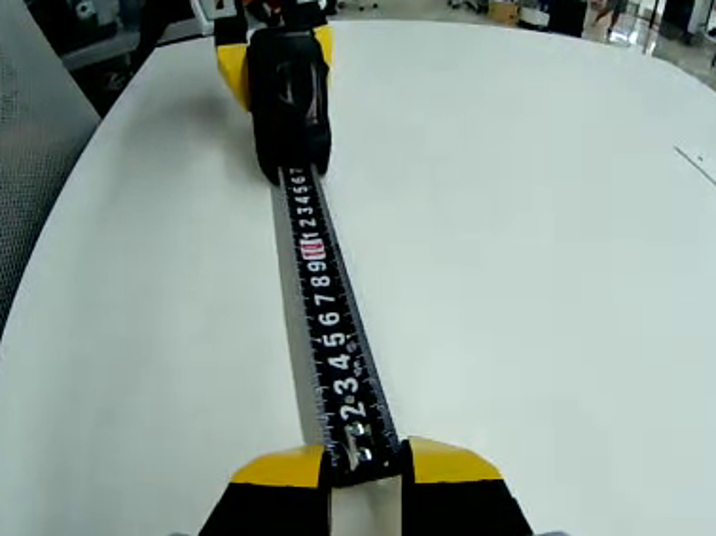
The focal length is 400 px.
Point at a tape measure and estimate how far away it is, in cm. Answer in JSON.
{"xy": [349, 396], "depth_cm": 12.8}
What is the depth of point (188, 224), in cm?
21.3
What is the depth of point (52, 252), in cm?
19.5
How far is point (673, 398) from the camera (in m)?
0.138
